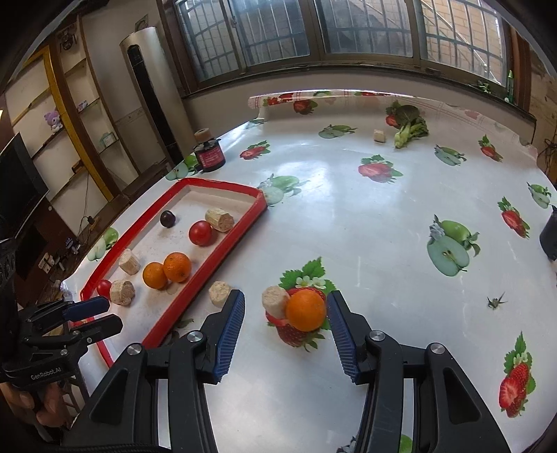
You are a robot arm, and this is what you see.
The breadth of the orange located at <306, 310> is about 3.5 centimeters.
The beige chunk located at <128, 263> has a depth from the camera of 25.1 centimeters.
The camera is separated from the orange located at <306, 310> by 16.8 centimeters.
